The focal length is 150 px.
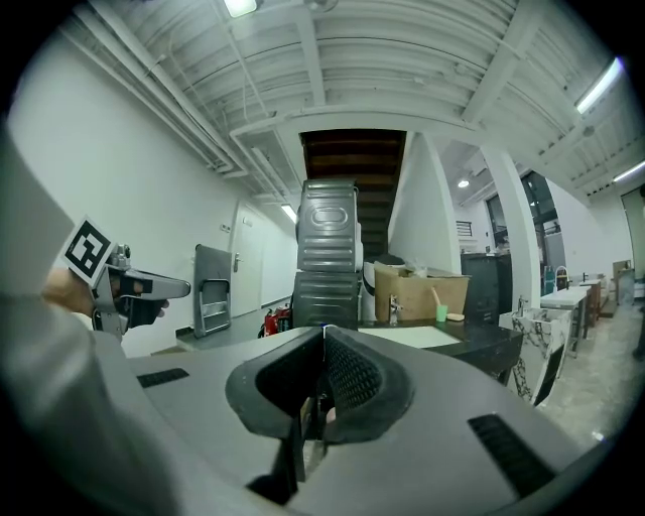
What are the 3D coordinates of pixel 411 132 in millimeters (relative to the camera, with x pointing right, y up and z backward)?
(1023, 1423, -1350)

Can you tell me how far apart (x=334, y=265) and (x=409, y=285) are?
22.31 inches

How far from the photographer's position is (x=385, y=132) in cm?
147.6

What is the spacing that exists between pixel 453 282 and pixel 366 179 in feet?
5.477

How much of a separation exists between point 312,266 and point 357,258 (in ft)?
1.180

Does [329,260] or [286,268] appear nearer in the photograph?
[329,260]

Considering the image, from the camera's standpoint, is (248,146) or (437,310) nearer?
(437,310)

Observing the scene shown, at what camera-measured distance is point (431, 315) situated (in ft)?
2.644

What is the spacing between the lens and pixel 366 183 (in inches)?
76.11

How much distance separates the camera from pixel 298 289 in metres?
1.193

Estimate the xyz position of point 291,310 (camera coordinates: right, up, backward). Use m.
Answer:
(-0.269, -0.474, -1.215)

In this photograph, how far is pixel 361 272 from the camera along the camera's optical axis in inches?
47.13

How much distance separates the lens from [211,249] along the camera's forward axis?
1693 millimetres

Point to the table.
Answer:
(474, 338)

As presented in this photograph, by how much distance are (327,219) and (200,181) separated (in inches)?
72.88

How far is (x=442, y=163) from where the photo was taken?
229.7cm

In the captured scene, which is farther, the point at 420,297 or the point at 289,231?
the point at 289,231

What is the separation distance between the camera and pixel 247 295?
264.8 centimetres
